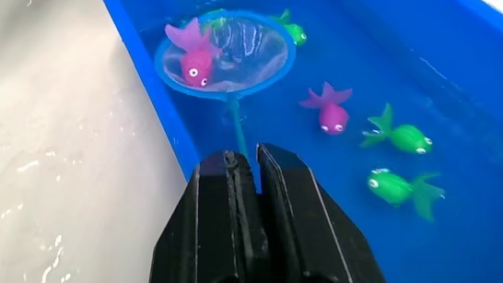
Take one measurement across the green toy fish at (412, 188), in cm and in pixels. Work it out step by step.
Real span: about 3.6 cm
Endpoints: (371, 173), (436, 198)
Span in the image = sqrt((436 - 371)^2 + (198 - 173)^2) = 70 px
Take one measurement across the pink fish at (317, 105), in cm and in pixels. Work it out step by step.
Real span: about 3.1 cm
Endpoints: (301, 101), (347, 113)
Span in the image = sqrt((347 - 301)^2 + (113 - 101)^2) = 48 px
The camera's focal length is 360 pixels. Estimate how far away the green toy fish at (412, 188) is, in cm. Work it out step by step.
Distance from the camera = focal length * real span / span in the image = 360 * 3.6 / 70 = 18.5 cm
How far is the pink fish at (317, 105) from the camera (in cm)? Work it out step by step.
Distance from the camera = focal length * real span / span in the image = 360 * 3.1 / 48 = 23.2 cm
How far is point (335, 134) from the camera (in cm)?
22.2
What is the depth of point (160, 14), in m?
0.295
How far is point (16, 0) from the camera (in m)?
0.372
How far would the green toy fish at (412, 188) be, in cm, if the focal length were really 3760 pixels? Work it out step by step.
Distance from the camera = focal length * real span / span in the image = 3760 * 3.6 / 70 = 193.4 cm
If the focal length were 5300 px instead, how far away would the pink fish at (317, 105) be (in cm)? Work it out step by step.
Distance from the camera = focal length * real span / span in the image = 5300 * 3.1 / 48 = 342.3 cm
